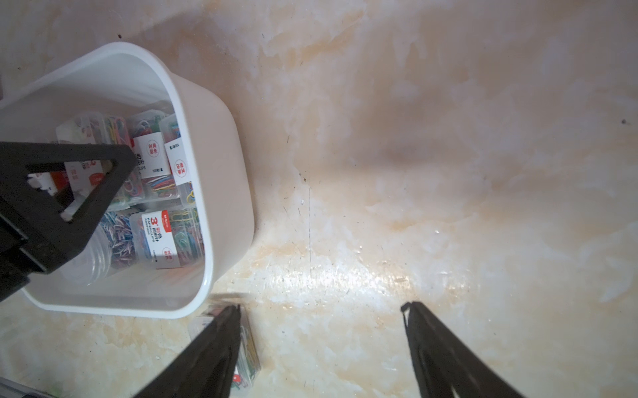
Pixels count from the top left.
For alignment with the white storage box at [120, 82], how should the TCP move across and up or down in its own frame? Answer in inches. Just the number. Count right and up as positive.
-5.7, 3.3
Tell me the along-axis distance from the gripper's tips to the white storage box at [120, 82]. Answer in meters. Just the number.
0.114
